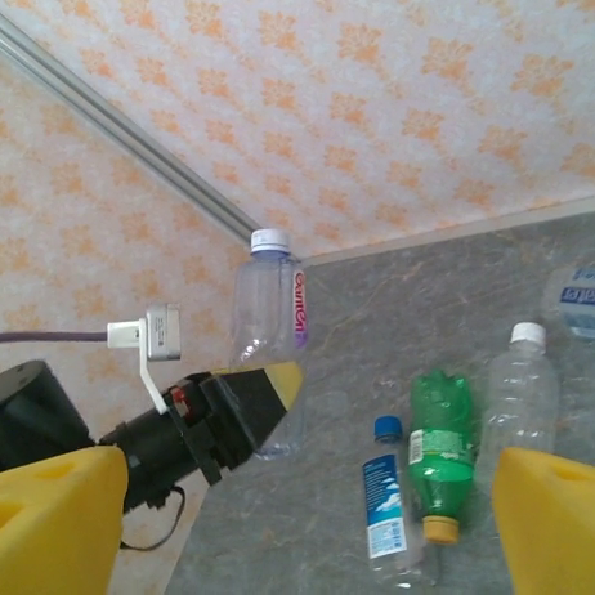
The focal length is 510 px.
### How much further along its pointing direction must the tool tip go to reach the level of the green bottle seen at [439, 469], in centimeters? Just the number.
26.7

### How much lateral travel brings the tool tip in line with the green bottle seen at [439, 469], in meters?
right: 0.118

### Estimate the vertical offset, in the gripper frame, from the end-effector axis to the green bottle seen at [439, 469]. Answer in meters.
down: 0.281

